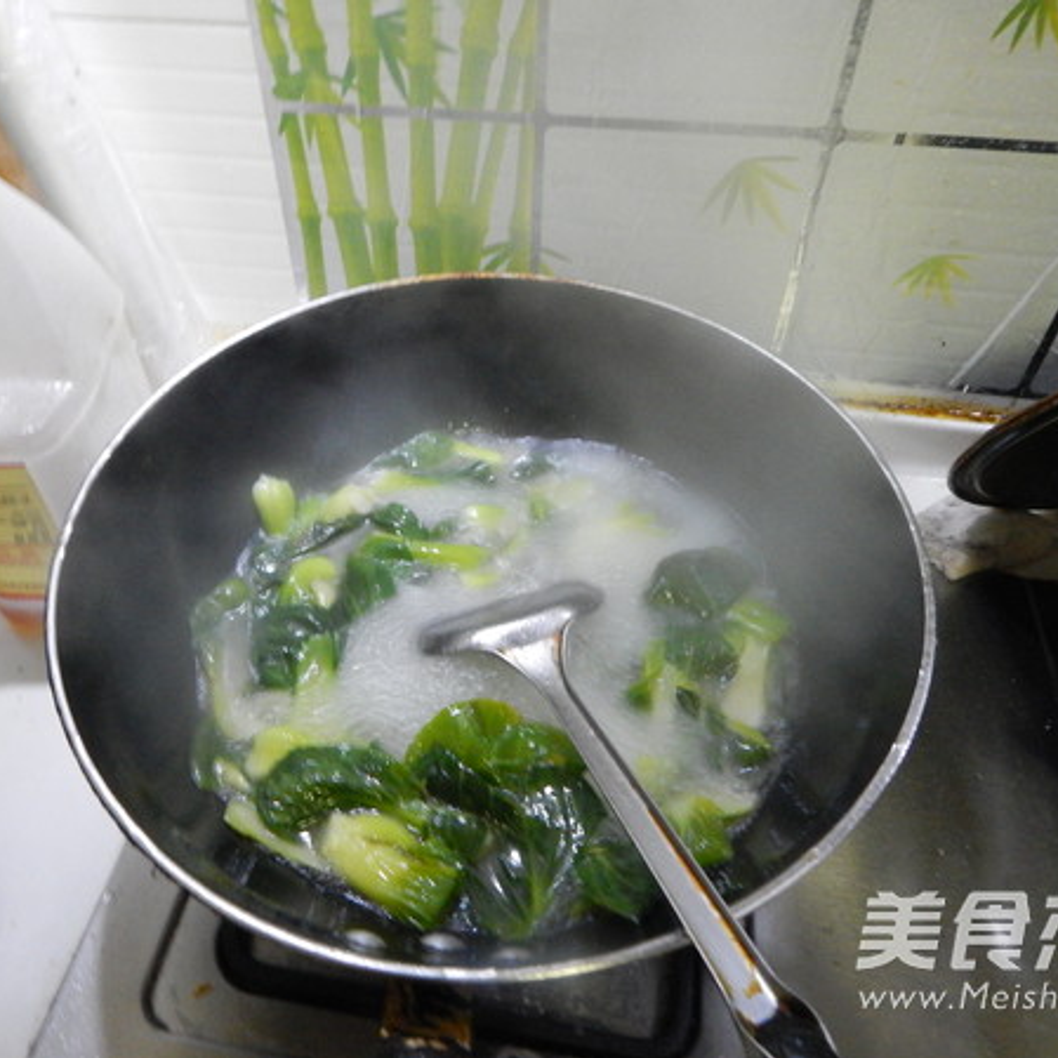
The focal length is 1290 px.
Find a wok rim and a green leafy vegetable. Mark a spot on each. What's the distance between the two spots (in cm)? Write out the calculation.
Wok rim: pixel (446, 967), depth: about 39.0 cm
Green leafy vegetable: pixel (331, 785), depth: about 47.9 cm
Gap in the image plane: about 5.8 cm
Depth gap = 47.9 - 39.0 = 8.9 cm
Distance = sqrt(gap in the image plane^2 + depth gap^2) = sqrt(5.8^2 + 8.9^2) = 10.6 cm
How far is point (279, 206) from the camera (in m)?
0.624
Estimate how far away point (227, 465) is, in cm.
56.7
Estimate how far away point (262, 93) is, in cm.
57.3
